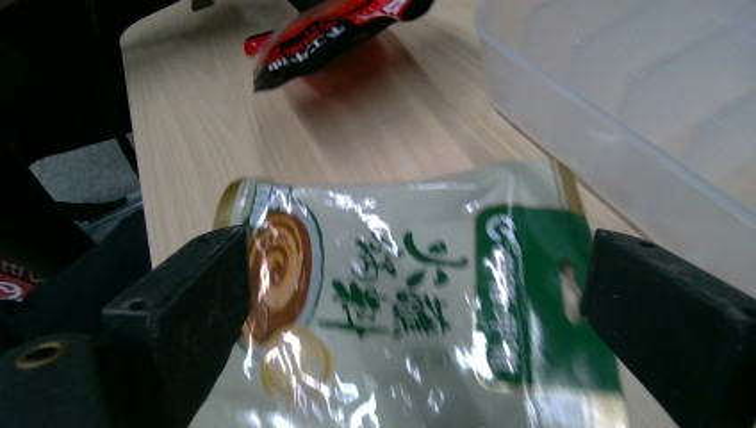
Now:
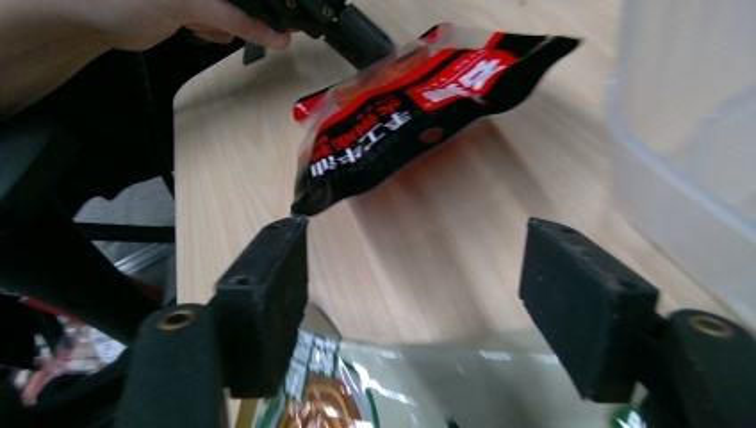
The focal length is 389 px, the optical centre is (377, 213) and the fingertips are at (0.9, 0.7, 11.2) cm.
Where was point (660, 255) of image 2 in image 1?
[517, 132]
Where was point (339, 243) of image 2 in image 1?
[287, 141]
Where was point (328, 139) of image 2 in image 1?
[280, 49]
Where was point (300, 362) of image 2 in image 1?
[261, 204]
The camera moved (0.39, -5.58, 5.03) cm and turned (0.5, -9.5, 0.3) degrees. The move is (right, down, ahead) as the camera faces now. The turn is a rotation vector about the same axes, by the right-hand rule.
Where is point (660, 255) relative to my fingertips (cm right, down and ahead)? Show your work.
Same point in image 1: (517, 132)
Lens distortion: small
Without the rotation = (517, 132) rotated by (-0.5, 9.5, -0.3) degrees = (594, 128)
Disparity in y = 128 - 255 = -127 px
Pixels from centre = 128 - 213 = -85 px
Depth = (focal length * move down - pixels from centre * move ahead) / disparity = (389 * (-5.58) - (-85) * 5.03) / (-127) = (-2170.62 - (-427.55)) / (-127) = -1743.07 / (-127) = 13.7 cm
Right of the camera = (x - centre x) * depth / focal length = (660 - 377) * 13.7 / 389 = 10.0 cm
Down from the camera = (y - centre y) * depth / focal length = (255 - 213) * 13.7 / 389 = 1.5 cm
From the fingertips = (right, down, depth) - fingertips = (10.0, 1.5, 13.7) - (0.9, 0.7, 11.2) = (9.1, 0.8, 2.5) cm
Between the fingers? no
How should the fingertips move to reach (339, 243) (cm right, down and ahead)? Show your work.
Same point in image 1: (287, 141)
Lens distortion: small
Without the rotation = (287, 141) rotated by (-0.5, 9.5, -0.3) degrees = (353, 146)
Disparity in y = 146 - 243 = -97 px
Pixels from centre = 146 - 213 = -67 px
Depth = (focal length * move down - pixels from centre * move ahead) / disparity = (389 * (-5.58) - (-67) * 5.03) / (-97) = (-2170.62 - (-337.01)) / (-97) = -1833.61 / (-97) = 18.9 cm
Right of the camera = (x - centre x) * depth / focal length = (339 - 377) * 18.9 / 389 = -1.8 cm
Down from the camera = (y - centre y) * depth / focal length = (243 - 213) * 18.9 / 389 = 1.5 cm
From the fingertips = (right, down, depth) - fingertips = (-1.8, 1.5, 18.9) - (0.9, 0.7, 11.2) = (-2.7, 0.8, 7.7) cm
Between the fingers? no
